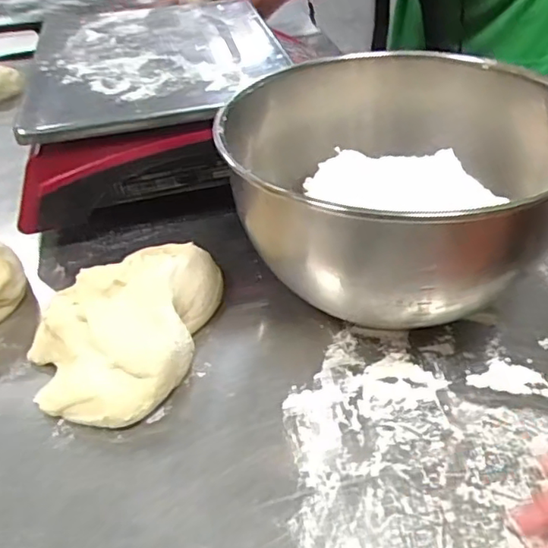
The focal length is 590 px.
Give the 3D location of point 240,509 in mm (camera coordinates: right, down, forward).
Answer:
(-17, 121, 301)

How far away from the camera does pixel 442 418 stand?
33.5 cm

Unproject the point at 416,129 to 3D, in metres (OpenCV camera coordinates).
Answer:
(0.112, -0.113, 0.459)

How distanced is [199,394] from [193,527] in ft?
0.28

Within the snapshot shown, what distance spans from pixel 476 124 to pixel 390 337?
6.90 inches

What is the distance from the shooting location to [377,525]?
29.0 cm

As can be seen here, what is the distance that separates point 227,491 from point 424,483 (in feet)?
0.34

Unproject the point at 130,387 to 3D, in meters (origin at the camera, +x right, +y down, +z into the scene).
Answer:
(-0.084, 0.066, 0.341)

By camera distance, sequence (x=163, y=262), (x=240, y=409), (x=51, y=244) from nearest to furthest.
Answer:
(x=240, y=409), (x=163, y=262), (x=51, y=244)

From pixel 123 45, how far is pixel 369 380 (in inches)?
15.36

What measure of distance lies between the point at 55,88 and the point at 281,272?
0.26 m

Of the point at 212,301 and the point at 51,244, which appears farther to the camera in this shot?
the point at 51,244

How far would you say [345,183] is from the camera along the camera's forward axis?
1.554ft

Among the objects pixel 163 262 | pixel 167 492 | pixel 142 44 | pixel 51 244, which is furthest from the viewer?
pixel 142 44

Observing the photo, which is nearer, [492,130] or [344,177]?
[492,130]

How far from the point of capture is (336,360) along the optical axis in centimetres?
37.3

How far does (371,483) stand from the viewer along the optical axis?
307 millimetres

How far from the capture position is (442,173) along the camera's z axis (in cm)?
46.6

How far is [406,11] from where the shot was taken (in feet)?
2.57

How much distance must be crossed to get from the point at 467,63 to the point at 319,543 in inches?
13.16

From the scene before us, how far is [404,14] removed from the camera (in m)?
0.79

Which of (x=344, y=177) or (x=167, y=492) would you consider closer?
(x=167, y=492)

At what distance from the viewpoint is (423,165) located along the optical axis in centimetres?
47.2
